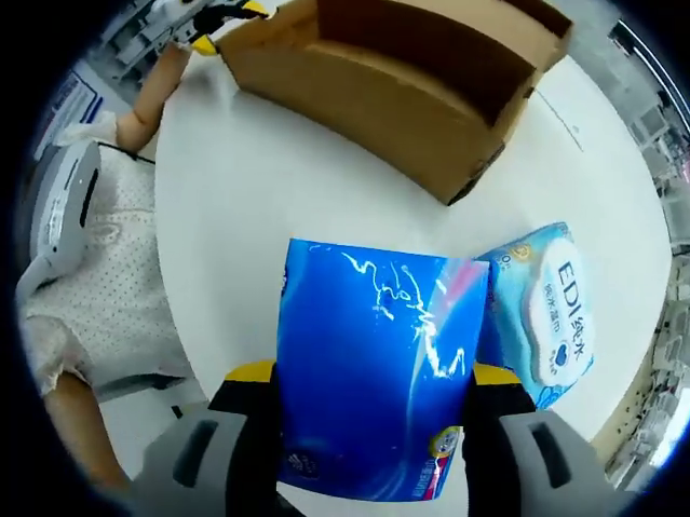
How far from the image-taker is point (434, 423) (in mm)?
65

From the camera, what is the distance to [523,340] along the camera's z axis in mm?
100

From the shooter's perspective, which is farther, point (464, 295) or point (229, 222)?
point (229, 222)

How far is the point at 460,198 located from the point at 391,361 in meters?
0.13

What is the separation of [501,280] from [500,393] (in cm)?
7.2

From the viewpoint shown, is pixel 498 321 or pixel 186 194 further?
pixel 186 194

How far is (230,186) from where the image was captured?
7.36 inches

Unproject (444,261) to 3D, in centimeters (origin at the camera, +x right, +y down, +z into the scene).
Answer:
(3.7, 0.1, 7.9)

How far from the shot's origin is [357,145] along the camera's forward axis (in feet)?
0.60

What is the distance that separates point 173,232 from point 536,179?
0.39 metres

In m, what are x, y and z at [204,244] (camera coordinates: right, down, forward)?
(-0.130, -0.013, 0.181)

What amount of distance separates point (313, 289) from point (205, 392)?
0.19 metres

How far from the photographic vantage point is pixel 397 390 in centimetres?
6.8

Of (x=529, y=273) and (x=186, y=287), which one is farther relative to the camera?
(x=186, y=287)

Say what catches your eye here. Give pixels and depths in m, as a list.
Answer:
- bench (227,204): 0.184 m
- white table (270,182): 0.184 m
- blue pack (373,371): 0.070 m

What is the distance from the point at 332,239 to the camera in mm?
172

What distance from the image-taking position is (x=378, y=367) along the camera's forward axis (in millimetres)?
70

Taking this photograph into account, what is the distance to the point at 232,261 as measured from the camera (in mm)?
176
